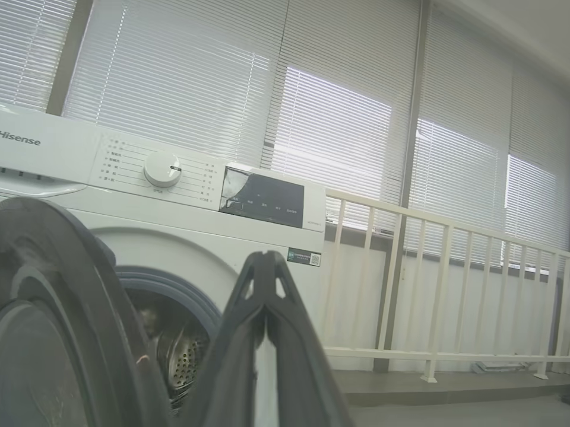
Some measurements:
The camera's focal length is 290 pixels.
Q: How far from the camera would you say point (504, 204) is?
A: 2.185 meters, roughly.
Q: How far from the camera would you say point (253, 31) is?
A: 1.640 meters, roughly.
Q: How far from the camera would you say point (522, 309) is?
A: 2.048 meters, roughly.
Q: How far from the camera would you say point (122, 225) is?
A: 0.422 meters, roughly.
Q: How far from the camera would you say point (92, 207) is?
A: 0.411 meters, roughly.
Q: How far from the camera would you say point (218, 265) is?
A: 0.479 meters, roughly.
